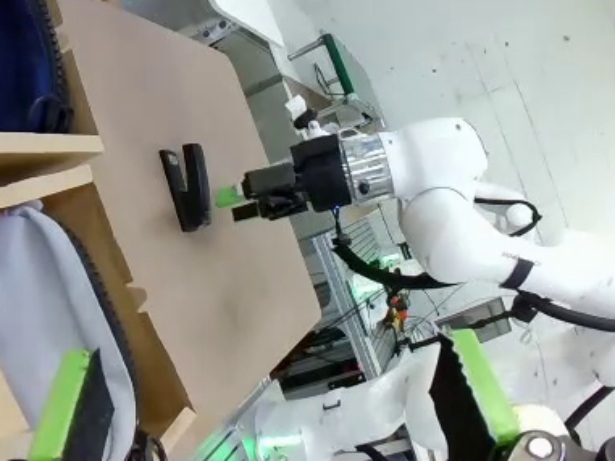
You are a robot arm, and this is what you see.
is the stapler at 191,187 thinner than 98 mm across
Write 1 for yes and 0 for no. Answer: 1
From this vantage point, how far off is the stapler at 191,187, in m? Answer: I'd say 0.790 m.
